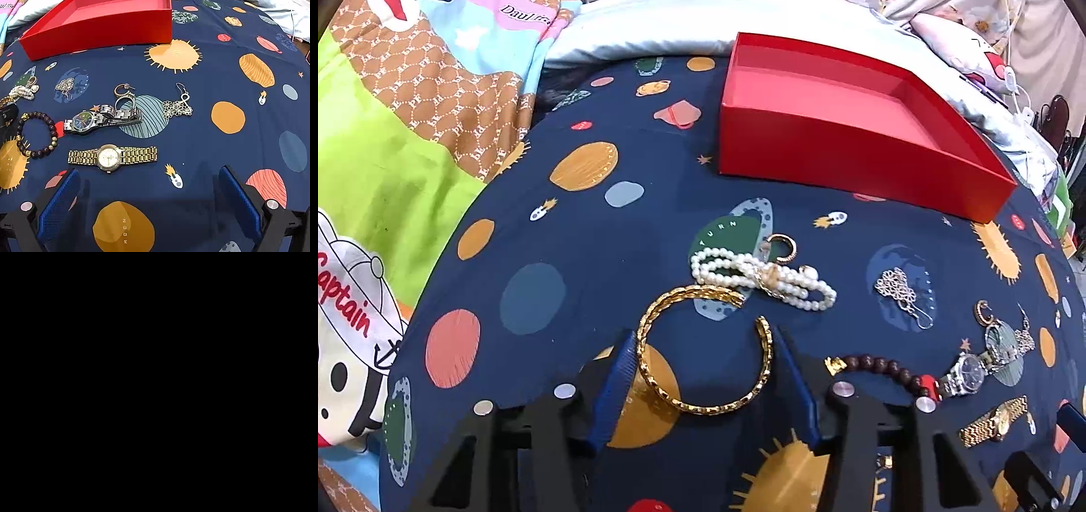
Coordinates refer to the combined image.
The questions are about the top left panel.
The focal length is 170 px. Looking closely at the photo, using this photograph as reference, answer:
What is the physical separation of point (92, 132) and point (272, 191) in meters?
0.17

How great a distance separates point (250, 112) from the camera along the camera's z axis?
154mm

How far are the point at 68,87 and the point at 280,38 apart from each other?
36.5cm

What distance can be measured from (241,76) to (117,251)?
0.21 meters

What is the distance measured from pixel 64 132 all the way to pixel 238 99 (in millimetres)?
178

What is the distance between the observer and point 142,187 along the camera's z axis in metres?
0.13

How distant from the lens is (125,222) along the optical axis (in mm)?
113

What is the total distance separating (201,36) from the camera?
0.726 ft

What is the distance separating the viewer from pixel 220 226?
4.19 inches

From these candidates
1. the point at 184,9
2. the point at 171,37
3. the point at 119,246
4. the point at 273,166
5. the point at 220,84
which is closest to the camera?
the point at 119,246

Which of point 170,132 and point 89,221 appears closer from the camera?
point 89,221

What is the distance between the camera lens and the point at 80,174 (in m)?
0.14

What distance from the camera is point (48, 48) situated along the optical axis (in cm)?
21.2

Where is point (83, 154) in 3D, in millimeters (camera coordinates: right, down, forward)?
(-62, 25, 141)

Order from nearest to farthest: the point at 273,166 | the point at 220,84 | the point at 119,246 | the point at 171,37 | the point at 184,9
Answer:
the point at 119,246, the point at 273,166, the point at 220,84, the point at 171,37, the point at 184,9

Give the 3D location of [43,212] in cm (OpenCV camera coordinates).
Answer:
(-5.3, 4.1, 6.2)

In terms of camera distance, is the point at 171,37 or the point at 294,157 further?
the point at 171,37

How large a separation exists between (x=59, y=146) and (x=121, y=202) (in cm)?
8.2

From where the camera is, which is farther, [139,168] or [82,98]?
[82,98]

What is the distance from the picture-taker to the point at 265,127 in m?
0.14

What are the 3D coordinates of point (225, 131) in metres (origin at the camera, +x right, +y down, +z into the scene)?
(0.062, 0.005, 0.146)

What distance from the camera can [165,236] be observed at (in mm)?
106
